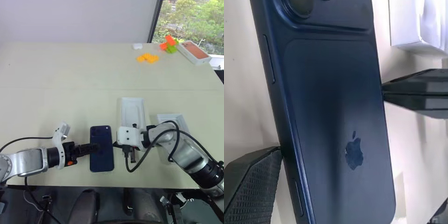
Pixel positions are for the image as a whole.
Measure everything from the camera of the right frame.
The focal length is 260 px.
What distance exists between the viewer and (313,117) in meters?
0.105

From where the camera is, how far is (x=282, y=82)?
0.096 m

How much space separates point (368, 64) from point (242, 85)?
64 millimetres

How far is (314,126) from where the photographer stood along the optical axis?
105 mm

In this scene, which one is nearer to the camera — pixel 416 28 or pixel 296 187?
pixel 296 187

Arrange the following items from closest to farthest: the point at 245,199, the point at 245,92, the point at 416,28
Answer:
the point at 245,199, the point at 245,92, the point at 416,28

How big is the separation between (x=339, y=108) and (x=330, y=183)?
33mm

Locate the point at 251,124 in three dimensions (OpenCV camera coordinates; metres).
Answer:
(-0.031, 0.005, 0.098)

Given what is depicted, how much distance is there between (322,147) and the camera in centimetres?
10.7

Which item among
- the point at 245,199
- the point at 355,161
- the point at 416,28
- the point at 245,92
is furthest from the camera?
the point at 416,28

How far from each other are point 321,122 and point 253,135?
2.7cm

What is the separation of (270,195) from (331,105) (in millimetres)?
46

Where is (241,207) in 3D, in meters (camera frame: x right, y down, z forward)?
(-0.024, 0.024, 0.066)

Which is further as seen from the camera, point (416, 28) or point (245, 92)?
point (416, 28)

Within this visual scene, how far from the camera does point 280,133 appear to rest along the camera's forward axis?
10.1cm

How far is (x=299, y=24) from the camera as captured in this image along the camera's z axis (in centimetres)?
10.3

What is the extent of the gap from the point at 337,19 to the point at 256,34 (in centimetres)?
3.9

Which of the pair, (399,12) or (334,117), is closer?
(334,117)

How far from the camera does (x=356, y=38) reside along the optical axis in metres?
0.126

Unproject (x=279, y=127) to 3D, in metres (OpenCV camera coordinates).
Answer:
(-0.021, 0.006, 0.100)

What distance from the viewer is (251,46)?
9.9 cm

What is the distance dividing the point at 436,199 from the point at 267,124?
22.1cm

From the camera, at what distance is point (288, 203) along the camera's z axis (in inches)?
4.18
